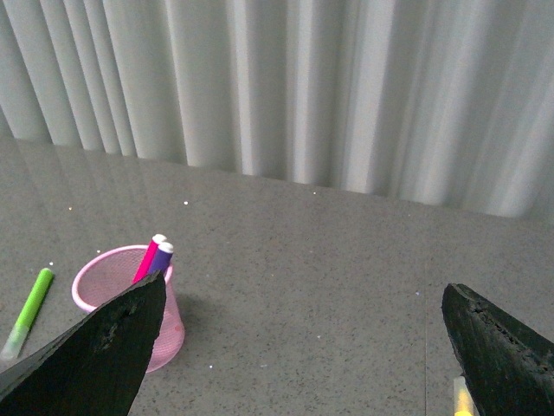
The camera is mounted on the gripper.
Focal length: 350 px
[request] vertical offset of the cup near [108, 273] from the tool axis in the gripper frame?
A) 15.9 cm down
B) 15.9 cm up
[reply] A
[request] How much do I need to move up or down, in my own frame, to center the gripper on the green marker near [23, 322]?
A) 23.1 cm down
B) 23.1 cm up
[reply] A
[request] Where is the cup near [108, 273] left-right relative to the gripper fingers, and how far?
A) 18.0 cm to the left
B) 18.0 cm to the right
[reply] A
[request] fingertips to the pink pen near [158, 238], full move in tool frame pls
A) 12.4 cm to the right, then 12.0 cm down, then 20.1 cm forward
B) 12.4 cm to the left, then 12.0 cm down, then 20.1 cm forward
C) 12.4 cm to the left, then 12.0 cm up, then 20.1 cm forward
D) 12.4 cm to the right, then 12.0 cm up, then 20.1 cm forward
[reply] B
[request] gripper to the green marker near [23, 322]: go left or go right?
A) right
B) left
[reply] B
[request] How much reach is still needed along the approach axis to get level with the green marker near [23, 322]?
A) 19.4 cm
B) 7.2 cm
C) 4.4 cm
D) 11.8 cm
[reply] A
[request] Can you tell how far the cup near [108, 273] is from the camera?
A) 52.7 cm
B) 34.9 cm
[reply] B
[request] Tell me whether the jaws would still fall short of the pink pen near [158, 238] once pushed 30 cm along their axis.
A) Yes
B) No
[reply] B
